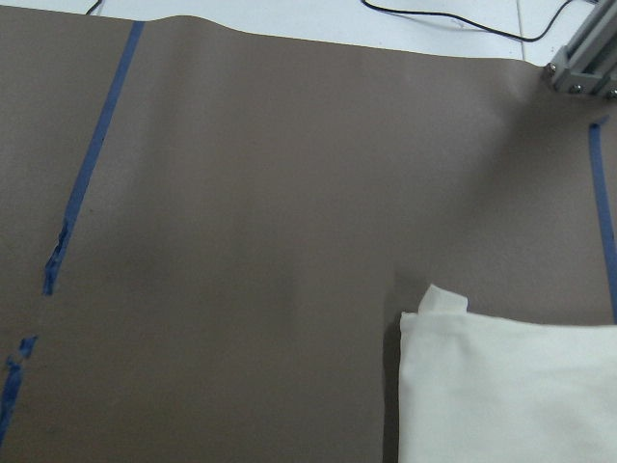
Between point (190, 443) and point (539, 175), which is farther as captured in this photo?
point (539, 175)

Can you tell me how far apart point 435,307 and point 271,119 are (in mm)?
193

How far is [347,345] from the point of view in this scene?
0.294 meters

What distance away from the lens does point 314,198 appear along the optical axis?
33.6 centimetres

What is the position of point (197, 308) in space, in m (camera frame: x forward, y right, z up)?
(0.299, -0.075, -0.049)

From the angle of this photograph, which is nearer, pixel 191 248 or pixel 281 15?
pixel 191 248

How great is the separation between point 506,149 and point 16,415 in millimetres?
391

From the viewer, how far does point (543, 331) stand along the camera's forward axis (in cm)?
30.4

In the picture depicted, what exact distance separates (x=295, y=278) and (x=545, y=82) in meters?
0.281

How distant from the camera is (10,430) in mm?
266

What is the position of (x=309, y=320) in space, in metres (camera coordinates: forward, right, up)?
(0.299, 0.001, -0.058)

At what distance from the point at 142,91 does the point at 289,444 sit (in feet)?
0.959

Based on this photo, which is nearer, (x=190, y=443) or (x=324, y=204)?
(x=190, y=443)

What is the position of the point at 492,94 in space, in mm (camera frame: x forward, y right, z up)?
(383, 156, 120)

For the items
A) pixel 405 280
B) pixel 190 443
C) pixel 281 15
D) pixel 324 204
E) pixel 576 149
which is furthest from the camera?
pixel 281 15

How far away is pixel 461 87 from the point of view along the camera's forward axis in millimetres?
384

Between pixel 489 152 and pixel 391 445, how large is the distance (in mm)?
232

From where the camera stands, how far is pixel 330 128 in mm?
362

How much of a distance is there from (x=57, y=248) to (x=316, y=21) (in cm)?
31.1

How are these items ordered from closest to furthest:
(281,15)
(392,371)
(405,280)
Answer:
(392,371), (405,280), (281,15)

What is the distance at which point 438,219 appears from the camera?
333 millimetres

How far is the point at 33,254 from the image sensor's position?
12.19 inches

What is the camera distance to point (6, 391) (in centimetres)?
27.5
